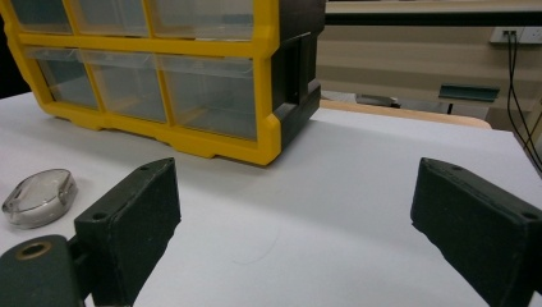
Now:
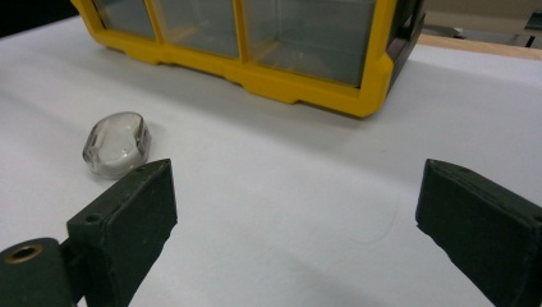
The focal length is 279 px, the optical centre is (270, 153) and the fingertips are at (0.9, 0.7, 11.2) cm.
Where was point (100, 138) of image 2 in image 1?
[24, 192]
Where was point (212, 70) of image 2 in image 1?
[145, 133]
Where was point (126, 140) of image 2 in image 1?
[49, 192]
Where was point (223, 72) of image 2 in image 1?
[153, 134]
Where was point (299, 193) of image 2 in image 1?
[200, 229]
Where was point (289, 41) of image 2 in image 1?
[216, 108]
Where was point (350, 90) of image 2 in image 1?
[253, 143]
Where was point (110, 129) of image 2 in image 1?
[36, 184]
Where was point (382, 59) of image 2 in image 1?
[269, 118]
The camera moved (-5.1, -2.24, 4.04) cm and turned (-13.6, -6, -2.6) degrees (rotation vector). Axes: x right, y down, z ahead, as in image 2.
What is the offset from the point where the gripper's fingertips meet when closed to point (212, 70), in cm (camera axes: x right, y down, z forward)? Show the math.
Match in image 1: (145, 133)
Lens distortion: small
Corrected for the turn = (145, 133) rotated by (13.6, 6, 2.6) degrees = (176, 61)
Disparity in x = 176 - 212 = -36 px
Pixels from centre = 176 - 270 = -94 px
Depth = (focal length * move right - pixels from centre * move ahead) / disparity = (279 * (-5.1) - (-94) * 4.04) / (-36) = (-1422.9 - (-379.76)) / (-36) = -1043.14 / (-36) = 29.0 cm
Right of the camera = (x - centre x) * depth / focal length = (212 - 270) * 29.0 / 279 = -6.0 cm
Down from the camera = (y - centre y) * depth / focal length = (70 - 153) * 29.0 / 279 = -8.6 cm
From the fingertips = (right, down, depth) - fingertips = (-6.0, -8.6, 29.0) - (0.9, 0.7, 11.2) = (-6.9, -9.3, 17.8) cm
Between the fingers? no
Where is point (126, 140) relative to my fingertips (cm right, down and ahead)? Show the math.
Match in image 1: (49, 192)
Lens distortion: small
Corrected for the turn = (49, 192) rotated by (13.6, 6, 2.6) degrees = (93, 116)
Disparity in x = 93 - 126 = -33 px
Pixels from centre = 93 - 270 = -177 px
Depth = (focal length * move right - pixels from centre * move ahead) / disparity = (279 * (-5.1) - (-177) * 4.04) / (-33) = (-1422.9 - (-715.08)) / (-33) = -707.82 / (-33) = 21.4 cm
Right of the camera = (x - centre x) * depth / focal length = (126 - 270) * 21.4 / 279 = -11.0 cm
Down from the camera = (y - centre y) * depth / focal length = (140 - 153) * 21.4 / 279 = -1.0 cm
From the fingertips = (right, down, depth) - fingertips = (-11.0, -1.0, 21.4) - (0.9, 0.7, 11.2) = (-11.9, -1.7, 10.2) cm
Between the fingers? no
